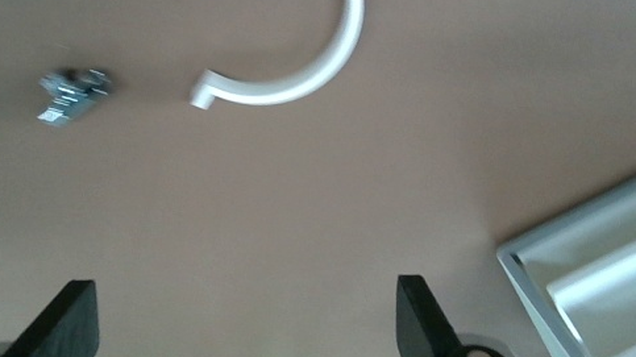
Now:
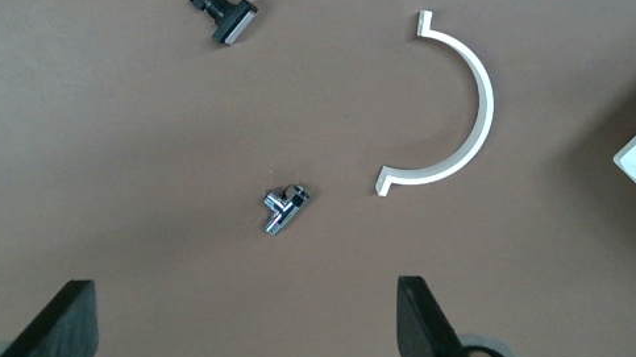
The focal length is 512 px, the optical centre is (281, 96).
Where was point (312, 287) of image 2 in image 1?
[98, 191]
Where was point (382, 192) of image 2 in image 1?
[199, 104]
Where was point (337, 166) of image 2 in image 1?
[151, 59]
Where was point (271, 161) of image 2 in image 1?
[65, 34]
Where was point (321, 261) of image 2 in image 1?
[114, 164]
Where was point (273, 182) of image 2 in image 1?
[64, 60]
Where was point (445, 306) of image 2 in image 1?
[248, 232]
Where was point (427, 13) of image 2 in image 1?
out of view
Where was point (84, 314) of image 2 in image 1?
on the gripper
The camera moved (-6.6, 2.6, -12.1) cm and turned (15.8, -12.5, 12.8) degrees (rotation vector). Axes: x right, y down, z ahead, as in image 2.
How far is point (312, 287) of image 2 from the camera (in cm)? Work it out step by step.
Match in image 1: (98, 191)
Lens distortion: small
Without the rotation = (98, 191) rotated by (-15.8, 12.5, -12.8) degrees = (247, 369)
Parallax in y = 369 - 287 = 82 px
Pixels from centre = 369 - 96 = 273 px
Depth = (focal length * move down - pixels from centre * move ahead) / parallax = (512 * 2.6 - 273 * (-12.1)) / 82 = (1331.2 - (-3303.3)) / 82 = 4634.5 / 82 = 56.5 cm
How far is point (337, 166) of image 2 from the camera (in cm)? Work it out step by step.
Match in image 1: (151, 59)
Lens distortion: small
Without the rotation = (151, 59) rotated by (-15.8, 12.5, -12.8) degrees = (274, 217)
Parallax in x = 274 - 337 = -63 px
Pixels from centre = 274 - 281 = -7 px
Depth = (focal length * move right - pixels from centre * move ahead) / parallax = (512 * (-6.6) - (-7) * (-12.1)) / (-63) = (-3379.2 - 84.7) / (-63) = -3463.9 / (-63) = 55.0 cm
